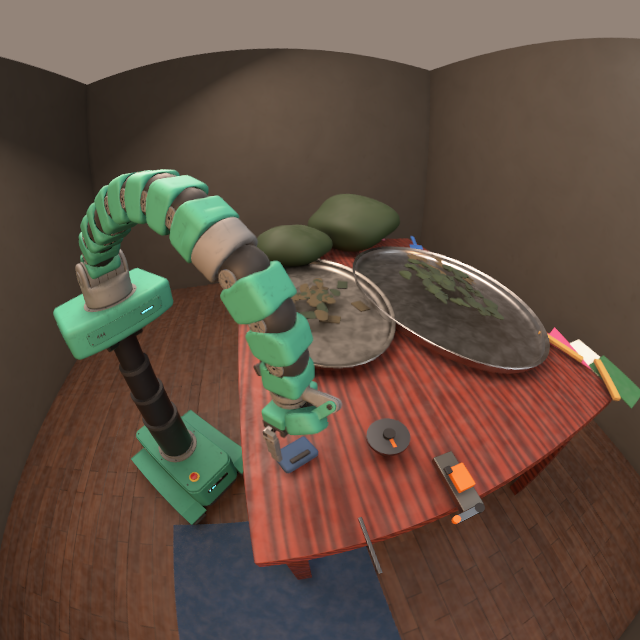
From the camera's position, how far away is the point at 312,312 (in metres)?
1.048

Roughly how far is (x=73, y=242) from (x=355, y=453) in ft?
9.862

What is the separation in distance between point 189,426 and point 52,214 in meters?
2.252

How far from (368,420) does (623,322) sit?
1929 millimetres

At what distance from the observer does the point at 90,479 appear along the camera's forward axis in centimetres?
105.1

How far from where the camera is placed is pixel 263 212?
2.929m

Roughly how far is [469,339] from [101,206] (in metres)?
1.172

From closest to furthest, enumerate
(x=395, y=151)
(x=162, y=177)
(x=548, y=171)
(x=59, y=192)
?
(x=162, y=177) → (x=548, y=171) → (x=59, y=192) → (x=395, y=151)

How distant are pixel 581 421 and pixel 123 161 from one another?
390.8 centimetres

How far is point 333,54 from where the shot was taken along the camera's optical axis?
210.3cm

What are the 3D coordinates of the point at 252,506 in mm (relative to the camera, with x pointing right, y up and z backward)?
(-138, -380, -479)

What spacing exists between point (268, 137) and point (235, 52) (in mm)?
1093

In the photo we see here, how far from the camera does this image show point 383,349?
34.04 inches

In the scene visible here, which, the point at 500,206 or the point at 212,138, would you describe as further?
the point at 212,138

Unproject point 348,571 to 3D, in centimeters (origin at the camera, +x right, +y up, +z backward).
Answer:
(11.6, -102.7, -83.0)

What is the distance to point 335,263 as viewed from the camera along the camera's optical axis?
150.3 centimetres

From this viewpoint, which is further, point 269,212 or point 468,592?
point 269,212

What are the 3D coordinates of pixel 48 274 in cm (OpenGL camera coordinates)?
(-226.9, 38.0, -156.9)

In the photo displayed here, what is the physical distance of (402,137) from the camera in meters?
2.776

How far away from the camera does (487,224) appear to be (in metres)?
2.308

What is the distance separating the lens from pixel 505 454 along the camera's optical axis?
0.548m

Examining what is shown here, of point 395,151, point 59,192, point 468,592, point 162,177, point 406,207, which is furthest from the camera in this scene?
point 406,207

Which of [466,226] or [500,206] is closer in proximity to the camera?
[500,206]
